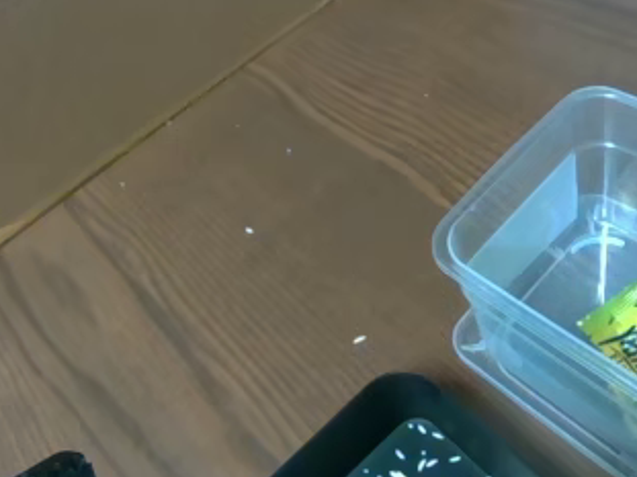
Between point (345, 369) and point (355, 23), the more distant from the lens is point (355, 23).
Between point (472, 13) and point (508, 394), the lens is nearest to point (508, 394).
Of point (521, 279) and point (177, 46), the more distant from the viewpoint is point (177, 46).
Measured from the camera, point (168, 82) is 23.2 inches away.
